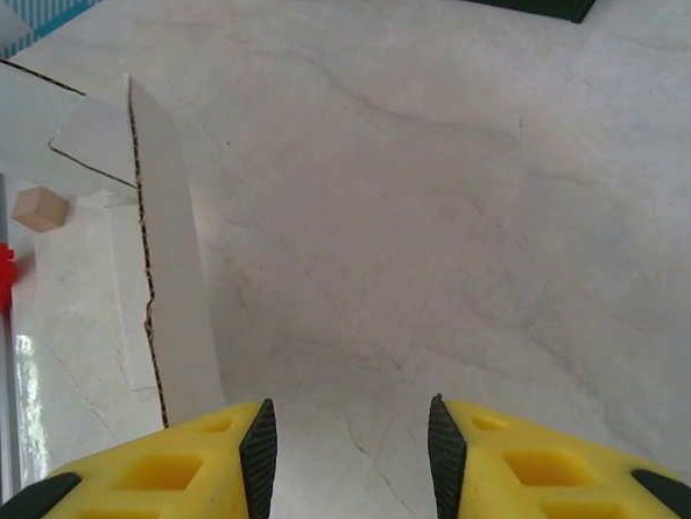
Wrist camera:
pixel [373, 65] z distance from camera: 16.0 in
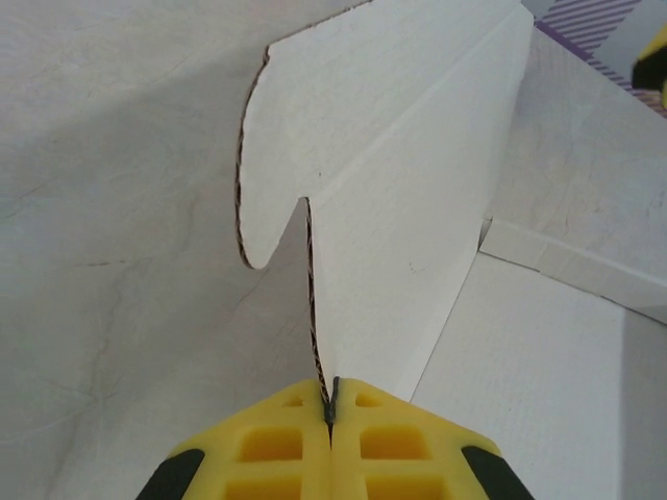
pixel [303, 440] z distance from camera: 2.6 in
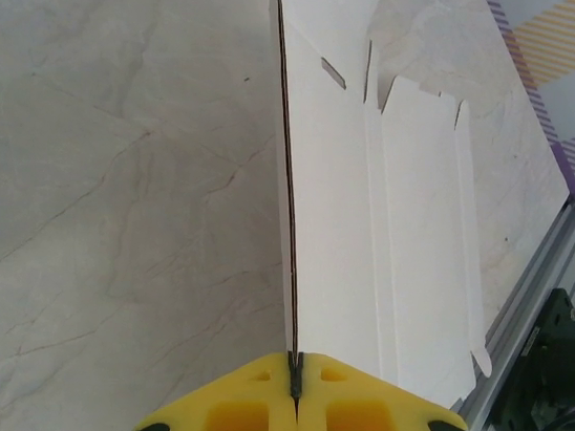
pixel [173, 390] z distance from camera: 8.2 in
